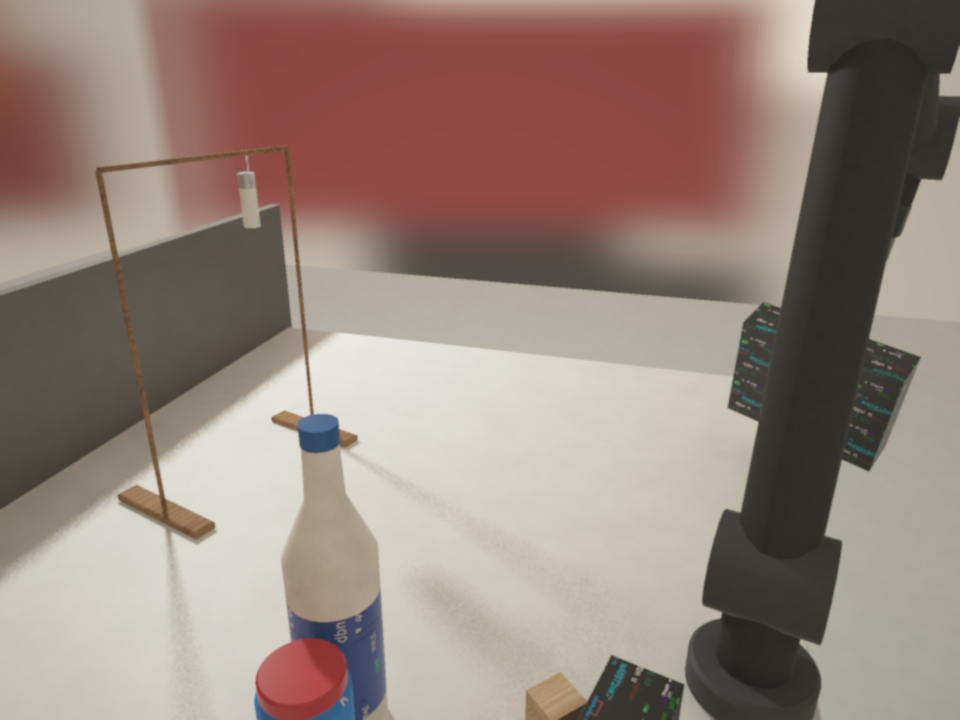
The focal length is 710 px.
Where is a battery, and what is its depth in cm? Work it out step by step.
Location: (249, 199)
Opposite edges: (245, 172), (252, 227)
Size in pixels = √((252 - 245)² + (227 - 172)²) = 55 px
Real size ≈ 7.0 cm
Distance = focal length · real size / size in pixels = 710 · 7.0 / 55 = 90.4 cm
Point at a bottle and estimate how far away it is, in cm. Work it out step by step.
Location: (335, 569)
Opposite edges: (282, 571), (378, 564)
Size in pixels = √((378 - 282)² + (571 - 564)²) = 96 px
Real size ≈ 7.2 cm
Distance = focal length · real size / size in pixels = 710 · 7.2 / 96 = 53.2 cm
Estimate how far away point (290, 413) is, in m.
1.165
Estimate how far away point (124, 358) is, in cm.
111.2
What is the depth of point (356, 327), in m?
4.293
